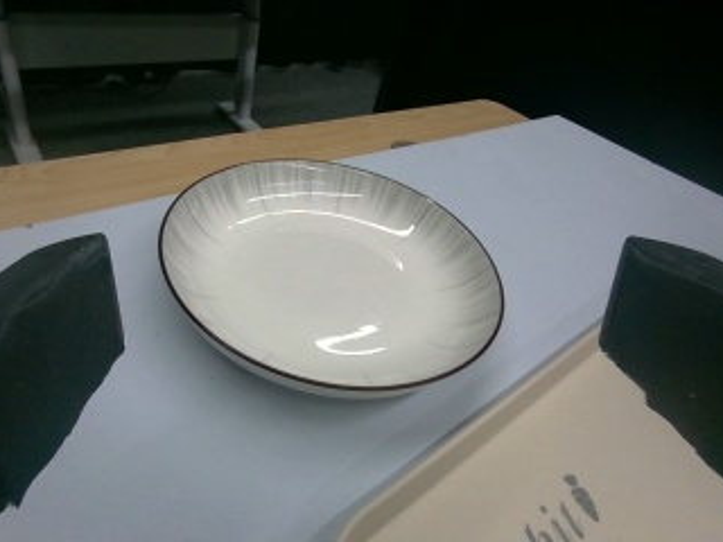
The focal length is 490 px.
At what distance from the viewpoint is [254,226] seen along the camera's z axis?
0.302m

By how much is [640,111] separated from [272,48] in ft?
5.144

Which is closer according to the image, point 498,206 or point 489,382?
point 489,382

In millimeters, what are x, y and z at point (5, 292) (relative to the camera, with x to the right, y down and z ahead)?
(-46, 3, 60)

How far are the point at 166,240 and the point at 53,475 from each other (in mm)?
113

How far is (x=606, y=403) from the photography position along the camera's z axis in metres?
0.265

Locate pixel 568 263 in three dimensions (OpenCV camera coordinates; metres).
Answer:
(0.151, -0.006, 0.369)

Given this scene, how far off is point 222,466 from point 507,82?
1.007 meters

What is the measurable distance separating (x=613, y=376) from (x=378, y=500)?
0.558ft

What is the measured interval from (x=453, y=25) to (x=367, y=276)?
103.9 cm

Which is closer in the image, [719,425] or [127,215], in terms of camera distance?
[719,425]

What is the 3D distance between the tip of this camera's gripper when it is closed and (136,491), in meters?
0.132

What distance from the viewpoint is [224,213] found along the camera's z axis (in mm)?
287

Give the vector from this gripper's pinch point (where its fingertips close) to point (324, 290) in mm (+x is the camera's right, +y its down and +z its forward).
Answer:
(-19, 16, 174)

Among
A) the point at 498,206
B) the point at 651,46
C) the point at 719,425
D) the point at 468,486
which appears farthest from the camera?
the point at 651,46

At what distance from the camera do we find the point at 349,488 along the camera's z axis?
0.639 ft

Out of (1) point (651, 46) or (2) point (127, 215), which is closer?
(2) point (127, 215)

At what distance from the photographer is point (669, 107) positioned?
74.7 centimetres

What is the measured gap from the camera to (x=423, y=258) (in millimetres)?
312

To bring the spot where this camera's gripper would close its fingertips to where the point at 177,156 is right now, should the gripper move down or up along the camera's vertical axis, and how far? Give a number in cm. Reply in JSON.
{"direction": "up", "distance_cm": 8.8}

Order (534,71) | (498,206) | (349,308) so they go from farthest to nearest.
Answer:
1. (534,71)
2. (498,206)
3. (349,308)

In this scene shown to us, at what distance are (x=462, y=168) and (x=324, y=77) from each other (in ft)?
6.833

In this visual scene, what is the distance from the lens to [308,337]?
0.250 meters

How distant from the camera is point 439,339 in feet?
0.879

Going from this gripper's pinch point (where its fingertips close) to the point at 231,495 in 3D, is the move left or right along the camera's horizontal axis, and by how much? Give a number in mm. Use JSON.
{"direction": "left", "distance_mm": 46}

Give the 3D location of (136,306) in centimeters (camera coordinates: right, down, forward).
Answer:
(-11.3, 1.8, 23.8)

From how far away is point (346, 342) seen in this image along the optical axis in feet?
0.835
